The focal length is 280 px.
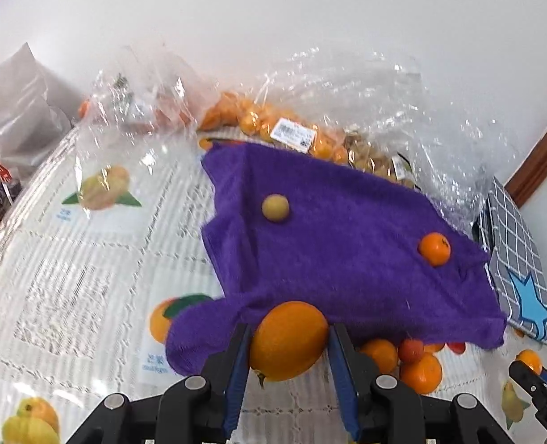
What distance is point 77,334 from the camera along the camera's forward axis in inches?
5.82

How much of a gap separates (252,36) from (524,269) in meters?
0.646

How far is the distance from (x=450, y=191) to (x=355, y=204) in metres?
0.169

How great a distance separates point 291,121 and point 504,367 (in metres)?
0.464

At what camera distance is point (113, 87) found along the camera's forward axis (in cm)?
26.1

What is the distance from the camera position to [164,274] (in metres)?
0.205

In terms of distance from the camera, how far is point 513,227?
0.400 metres

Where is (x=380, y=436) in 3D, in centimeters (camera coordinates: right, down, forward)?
(2.9, 5.7, 5.3)

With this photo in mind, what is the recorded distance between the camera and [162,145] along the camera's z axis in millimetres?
292

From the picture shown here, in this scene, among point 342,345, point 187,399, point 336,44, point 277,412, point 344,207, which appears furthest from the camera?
point 336,44

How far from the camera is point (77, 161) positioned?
0.218 metres

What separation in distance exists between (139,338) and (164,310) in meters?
0.029

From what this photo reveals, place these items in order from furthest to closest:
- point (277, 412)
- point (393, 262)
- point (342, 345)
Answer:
point (393, 262)
point (277, 412)
point (342, 345)

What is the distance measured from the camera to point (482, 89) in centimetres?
40.3

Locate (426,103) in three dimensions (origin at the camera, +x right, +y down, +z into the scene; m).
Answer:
(0.233, -0.197, 0.356)

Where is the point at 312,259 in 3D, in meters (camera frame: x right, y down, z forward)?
(0.037, 0.035, 0.255)

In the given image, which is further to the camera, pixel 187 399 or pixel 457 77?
pixel 457 77

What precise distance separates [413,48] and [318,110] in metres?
0.227

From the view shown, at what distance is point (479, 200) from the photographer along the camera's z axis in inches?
13.36

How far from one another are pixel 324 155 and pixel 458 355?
0.313m

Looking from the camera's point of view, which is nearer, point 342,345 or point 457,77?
point 342,345

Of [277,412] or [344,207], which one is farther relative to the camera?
[344,207]

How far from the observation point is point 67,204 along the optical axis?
0.219 metres
